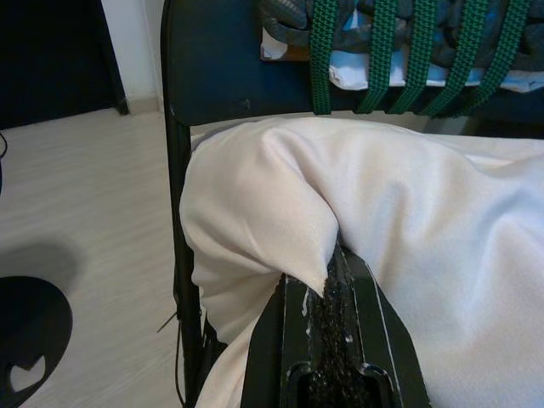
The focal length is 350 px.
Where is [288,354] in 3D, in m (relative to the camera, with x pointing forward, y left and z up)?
(0.067, -0.002, -0.029)

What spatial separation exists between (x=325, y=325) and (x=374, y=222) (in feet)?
0.127

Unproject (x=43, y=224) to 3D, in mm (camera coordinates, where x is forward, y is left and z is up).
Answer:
(902, 606, -57)

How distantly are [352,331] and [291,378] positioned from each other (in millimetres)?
15

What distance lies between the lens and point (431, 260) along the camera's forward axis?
9.7cm

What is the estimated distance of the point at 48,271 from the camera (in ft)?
2.731

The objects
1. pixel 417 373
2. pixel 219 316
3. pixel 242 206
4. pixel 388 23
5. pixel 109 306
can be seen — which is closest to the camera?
pixel 417 373

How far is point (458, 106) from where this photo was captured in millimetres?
255

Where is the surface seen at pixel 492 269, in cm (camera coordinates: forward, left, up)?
(9.6, -6.0, -1.8)

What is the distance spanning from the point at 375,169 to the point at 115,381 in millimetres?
765

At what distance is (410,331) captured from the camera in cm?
9.1

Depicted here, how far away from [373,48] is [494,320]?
0.610 feet

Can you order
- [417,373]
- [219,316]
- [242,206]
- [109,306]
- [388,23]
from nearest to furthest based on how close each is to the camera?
[417,373]
[242,206]
[219,316]
[388,23]
[109,306]

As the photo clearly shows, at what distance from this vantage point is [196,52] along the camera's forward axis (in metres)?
0.241

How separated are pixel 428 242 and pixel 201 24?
0.211m

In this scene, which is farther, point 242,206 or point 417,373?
point 242,206

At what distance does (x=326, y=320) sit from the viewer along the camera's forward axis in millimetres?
74

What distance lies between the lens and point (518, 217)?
0.342ft

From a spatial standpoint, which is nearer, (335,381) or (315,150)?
(335,381)

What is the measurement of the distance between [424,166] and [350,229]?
0.037 meters

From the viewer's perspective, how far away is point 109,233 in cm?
90.3

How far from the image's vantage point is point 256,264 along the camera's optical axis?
0.102 meters

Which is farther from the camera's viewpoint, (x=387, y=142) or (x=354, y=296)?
(x=387, y=142)
